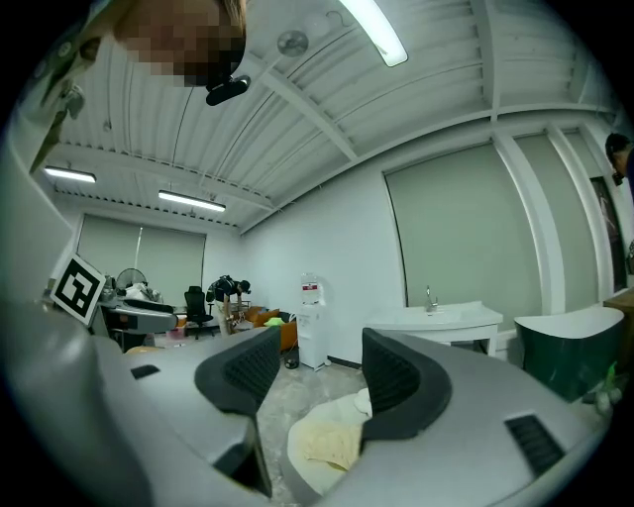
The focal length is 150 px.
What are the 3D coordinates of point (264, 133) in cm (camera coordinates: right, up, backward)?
(-63.4, 141.7, -138.7)

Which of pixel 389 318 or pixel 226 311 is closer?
pixel 389 318

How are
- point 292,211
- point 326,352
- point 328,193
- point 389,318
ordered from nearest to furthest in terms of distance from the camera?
1. point 389,318
2. point 326,352
3. point 328,193
4. point 292,211

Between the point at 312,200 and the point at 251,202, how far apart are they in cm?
111.3

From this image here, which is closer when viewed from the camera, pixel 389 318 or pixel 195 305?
pixel 389 318

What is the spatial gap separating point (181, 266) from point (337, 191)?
151.81 inches

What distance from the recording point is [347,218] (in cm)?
193.6

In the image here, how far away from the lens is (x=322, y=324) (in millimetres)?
1878

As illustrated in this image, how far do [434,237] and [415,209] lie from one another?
384mm

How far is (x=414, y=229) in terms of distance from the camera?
150.1 centimetres

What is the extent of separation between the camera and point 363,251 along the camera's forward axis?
1.759 m

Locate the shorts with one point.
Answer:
(327,439)

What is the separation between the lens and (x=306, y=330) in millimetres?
1816

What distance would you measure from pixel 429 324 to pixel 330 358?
4.958 ft

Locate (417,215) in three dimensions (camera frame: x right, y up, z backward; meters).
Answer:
(1.107, 0.455, -1.489)

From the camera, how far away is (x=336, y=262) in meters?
1.966

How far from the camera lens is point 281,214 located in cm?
286.6

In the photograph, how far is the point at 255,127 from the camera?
1.286 metres
